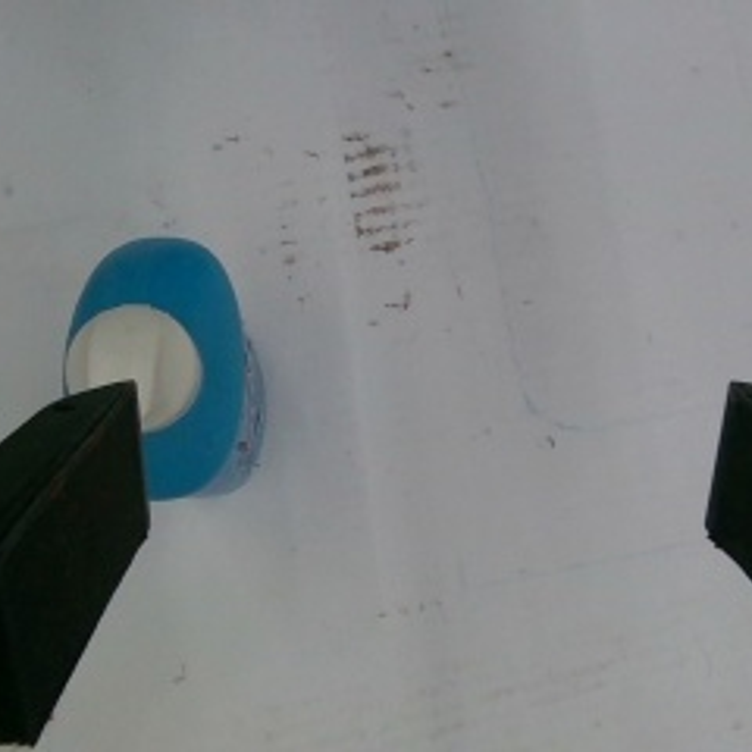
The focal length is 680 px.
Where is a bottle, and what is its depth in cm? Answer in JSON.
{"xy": [158, 368], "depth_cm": 16.8}
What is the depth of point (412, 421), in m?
0.374
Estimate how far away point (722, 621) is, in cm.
37.5
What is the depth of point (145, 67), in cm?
38.5
